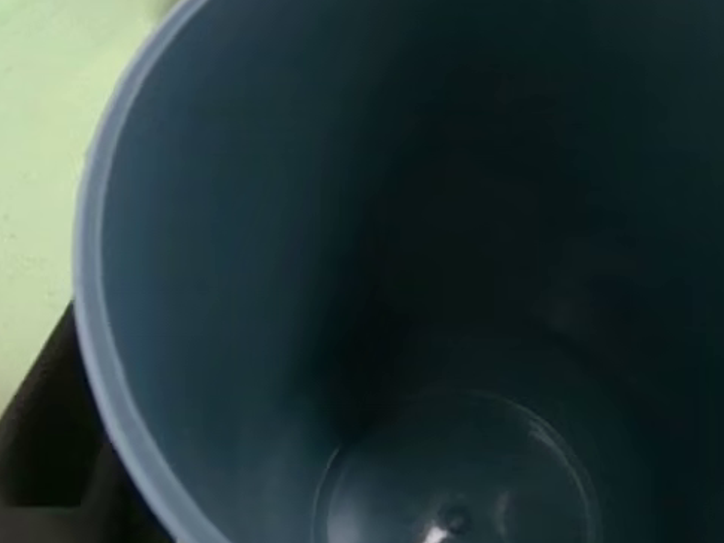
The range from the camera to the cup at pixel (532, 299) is 15 cm.
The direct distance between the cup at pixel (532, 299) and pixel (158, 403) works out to 8 cm.
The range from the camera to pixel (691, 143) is 11 cm.
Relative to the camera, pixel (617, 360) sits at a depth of 14 cm.
